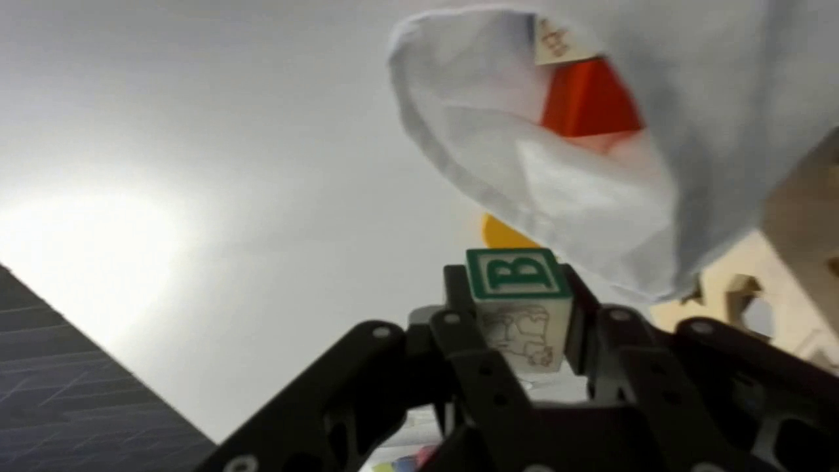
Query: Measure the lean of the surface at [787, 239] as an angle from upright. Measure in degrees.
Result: 3
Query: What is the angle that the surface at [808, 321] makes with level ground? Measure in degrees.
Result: 89
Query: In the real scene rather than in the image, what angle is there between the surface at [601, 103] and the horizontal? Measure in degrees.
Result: 23
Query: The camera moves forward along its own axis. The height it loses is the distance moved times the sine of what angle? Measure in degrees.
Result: 43
